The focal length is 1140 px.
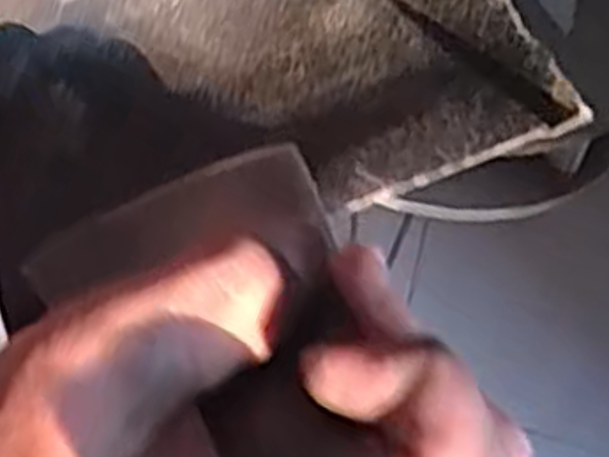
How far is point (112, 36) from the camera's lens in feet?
0.987

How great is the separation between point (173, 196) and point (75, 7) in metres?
0.062

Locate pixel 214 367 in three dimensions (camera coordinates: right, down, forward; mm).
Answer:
(-16, 25, 206)

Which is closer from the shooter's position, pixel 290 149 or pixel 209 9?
pixel 290 149

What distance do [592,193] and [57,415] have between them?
1.658m

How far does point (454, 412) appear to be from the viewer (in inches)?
7.52

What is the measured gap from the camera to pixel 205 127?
29.0cm

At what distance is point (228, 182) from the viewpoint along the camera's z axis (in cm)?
26.9

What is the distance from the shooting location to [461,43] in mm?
287

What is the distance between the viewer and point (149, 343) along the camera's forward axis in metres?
0.196

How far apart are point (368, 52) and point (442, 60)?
0.065ft

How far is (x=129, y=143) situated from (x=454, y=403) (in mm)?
129

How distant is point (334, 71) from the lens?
0.938 ft

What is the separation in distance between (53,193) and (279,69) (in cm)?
6.5

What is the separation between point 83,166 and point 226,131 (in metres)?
0.037

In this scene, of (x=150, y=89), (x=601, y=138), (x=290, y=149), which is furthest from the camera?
(x=601, y=138)

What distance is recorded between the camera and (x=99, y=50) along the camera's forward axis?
30.1cm

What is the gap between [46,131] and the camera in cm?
28.9

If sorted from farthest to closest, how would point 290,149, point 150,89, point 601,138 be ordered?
point 601,138 → point 150,89 → point 290,149

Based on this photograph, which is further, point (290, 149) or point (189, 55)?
point (189, 55)

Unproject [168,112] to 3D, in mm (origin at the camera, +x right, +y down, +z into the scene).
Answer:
(-35, -30, 295)

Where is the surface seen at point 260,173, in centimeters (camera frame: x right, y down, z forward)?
(-1.0, -1.3, 26.8)
